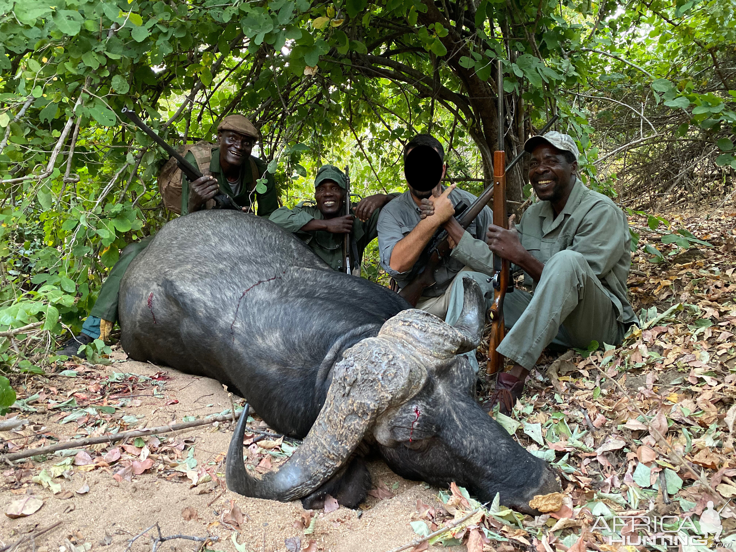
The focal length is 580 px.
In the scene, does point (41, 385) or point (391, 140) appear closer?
point (41, 385)

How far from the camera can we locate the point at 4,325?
3.31 meters

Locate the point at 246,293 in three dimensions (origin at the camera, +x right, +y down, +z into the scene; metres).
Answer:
(-0.78, 0.11, 3.72)

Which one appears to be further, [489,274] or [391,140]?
[391,140]

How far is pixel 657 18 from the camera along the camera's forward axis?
709 cm

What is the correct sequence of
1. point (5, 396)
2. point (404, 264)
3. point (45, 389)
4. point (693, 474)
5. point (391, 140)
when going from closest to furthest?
point (693, 474) → point (5, 396) → point (45, 389) → point (404, 264) → point (391, 140)

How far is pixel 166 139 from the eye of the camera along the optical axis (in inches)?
198

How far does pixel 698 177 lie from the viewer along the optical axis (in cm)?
754

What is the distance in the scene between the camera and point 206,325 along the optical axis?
3770mm

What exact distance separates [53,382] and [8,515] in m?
1.76

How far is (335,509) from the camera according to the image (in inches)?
105

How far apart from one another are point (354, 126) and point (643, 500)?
6006 millimetres

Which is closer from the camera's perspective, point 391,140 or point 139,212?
point 139,212

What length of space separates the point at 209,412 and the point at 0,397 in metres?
1.13

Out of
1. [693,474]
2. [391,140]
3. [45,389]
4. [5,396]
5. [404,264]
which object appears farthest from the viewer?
[391,140]

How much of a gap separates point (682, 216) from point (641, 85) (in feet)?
5.67

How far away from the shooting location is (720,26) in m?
4.73

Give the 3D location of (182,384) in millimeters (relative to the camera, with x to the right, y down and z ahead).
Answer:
(-1314, 770, 4113)

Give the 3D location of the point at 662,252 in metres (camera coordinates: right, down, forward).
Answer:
(2.86, -0.23, 5.61)

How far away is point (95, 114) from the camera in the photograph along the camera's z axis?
12.9 ft

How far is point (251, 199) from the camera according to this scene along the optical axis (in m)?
5.95

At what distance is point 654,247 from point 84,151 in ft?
17.3

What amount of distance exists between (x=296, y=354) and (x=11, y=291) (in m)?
2.16
